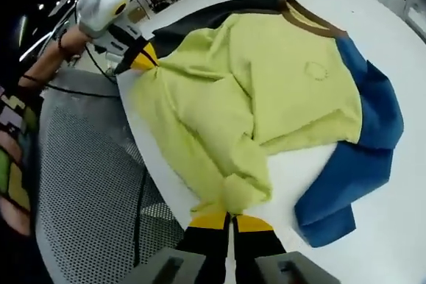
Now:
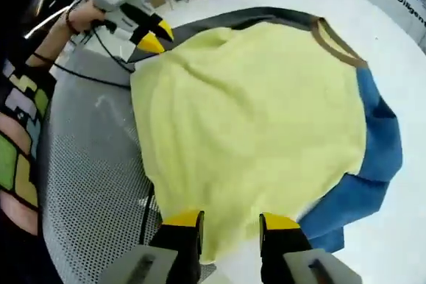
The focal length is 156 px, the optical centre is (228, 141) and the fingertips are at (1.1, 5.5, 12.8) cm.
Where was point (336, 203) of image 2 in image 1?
[339, 176]
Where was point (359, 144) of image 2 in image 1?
[355, 110]
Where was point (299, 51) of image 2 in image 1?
[276, 33]
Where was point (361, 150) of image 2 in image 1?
[358, 116]
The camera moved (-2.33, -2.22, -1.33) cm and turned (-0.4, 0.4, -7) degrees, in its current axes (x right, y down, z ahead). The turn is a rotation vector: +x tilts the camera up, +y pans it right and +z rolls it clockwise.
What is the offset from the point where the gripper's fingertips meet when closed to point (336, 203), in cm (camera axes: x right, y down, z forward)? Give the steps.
Same point in image 1: (339, 176)
Lens distortion: too large to triangulate
Depth ~ 13.7 cm
Right of the camera ~ 12.5 cm
Down from the camera ~ 7.1 cm
Offset = (right, down, depth) - fingertips = (12.5, 7.1, 13.7) - (1.1, 5.5, 12.8) = (11.4, 1.6, 0.9) cm
Between the fingers? no
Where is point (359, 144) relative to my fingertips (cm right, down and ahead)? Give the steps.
Same point in image 1: (355, 110)
Lens distortion: too large to triangulate
Depth ~ 15.4 cm
Right of the camera ~ 17.7 cm
Down from the camera ~ 0.3 cm
Offset = (right, down, depth) - fingertips = (17.7, 0.3, 15.4) - (1.1, 5.5, 12.8) = (16.6, -5.2, 2.6) cm
Between the fingers? no
